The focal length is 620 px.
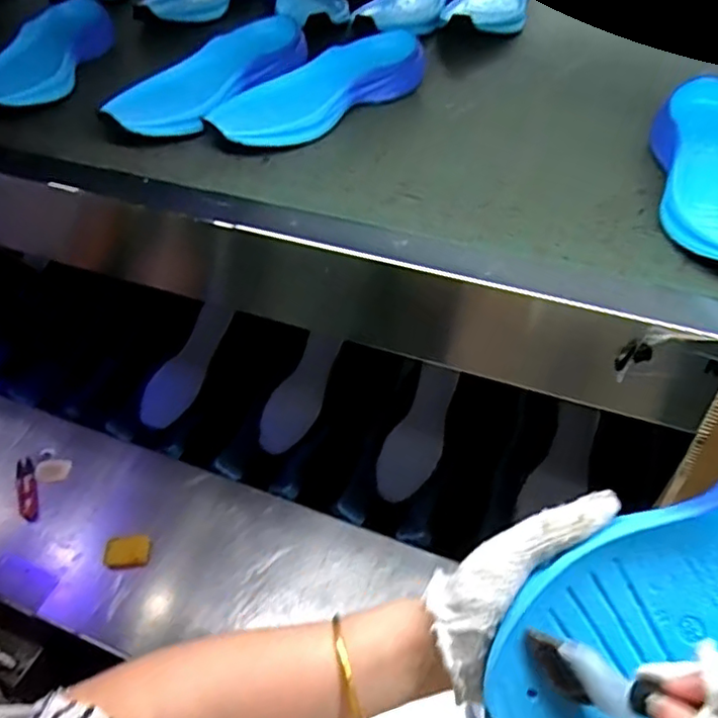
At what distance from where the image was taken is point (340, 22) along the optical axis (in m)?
0.799

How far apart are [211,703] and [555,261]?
36.5 cm

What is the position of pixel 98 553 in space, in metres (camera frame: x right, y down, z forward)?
(-0.326, 0.244, 0.772)

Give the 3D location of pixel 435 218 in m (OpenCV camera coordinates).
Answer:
(0.063, -0.115, 0.505)

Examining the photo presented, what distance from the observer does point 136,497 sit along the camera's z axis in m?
0.825

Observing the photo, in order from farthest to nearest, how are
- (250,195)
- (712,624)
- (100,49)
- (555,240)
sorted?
(100,49)
(250,195)
(555,240)
(712,624)

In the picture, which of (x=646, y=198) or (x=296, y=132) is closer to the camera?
(x=646, y=198)

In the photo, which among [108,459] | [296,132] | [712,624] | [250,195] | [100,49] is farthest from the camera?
[108,459]

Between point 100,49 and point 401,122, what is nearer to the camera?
point 401,122

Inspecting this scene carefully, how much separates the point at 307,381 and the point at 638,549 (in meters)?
0.666

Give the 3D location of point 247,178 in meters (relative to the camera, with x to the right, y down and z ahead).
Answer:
(-0.102, -0.164, 0.560)

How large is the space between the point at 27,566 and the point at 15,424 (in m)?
0.252

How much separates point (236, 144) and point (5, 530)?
1.926 ft

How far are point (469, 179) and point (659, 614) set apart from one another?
0.375 m

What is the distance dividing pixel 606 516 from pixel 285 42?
61.1cm

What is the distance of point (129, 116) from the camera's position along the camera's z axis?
58.6 centimetres

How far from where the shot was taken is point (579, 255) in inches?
18.33

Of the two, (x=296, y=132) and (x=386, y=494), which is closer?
(x=296, y=132)

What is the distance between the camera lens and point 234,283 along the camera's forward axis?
1.006 metres

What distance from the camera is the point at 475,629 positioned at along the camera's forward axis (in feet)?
1.091

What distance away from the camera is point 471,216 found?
0.508 metres

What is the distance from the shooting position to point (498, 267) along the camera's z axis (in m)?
0.447

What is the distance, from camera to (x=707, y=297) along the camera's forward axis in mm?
428
